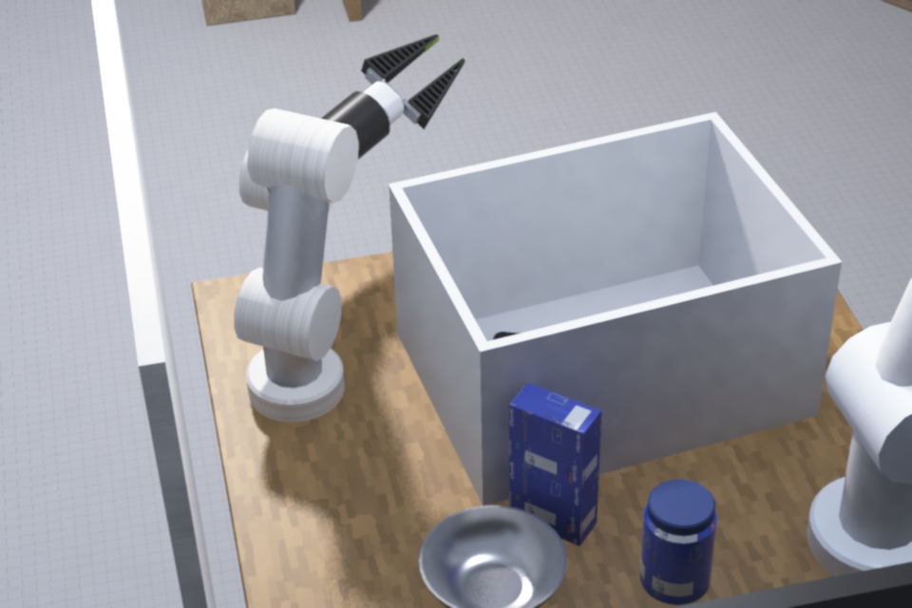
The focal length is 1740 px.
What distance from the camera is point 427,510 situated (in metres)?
1.858

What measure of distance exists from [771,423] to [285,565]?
0.561 meters

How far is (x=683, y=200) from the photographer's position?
2088mm

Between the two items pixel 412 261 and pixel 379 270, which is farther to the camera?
pixel 379 270

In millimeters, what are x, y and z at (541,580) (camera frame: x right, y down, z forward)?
(86, 280, 1765)

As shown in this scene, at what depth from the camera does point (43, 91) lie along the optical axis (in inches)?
162.78

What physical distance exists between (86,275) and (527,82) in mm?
1164

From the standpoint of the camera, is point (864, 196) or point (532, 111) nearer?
point (864, 196)

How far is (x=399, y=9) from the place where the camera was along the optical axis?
14.413 ft

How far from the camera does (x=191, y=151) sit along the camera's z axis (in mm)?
3930

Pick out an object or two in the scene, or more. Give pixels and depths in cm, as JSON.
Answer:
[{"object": "box", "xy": [555, 461], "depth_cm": 175.5}]

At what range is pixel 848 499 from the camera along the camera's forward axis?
5.737ft

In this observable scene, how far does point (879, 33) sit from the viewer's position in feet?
13.951

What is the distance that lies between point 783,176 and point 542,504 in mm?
2153

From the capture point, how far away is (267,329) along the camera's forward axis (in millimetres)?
1899

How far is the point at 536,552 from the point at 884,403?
39.0 cm

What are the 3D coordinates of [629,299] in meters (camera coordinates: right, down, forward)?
(0.210, -0.005, 2.115)

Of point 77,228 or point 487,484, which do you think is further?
point 77,228
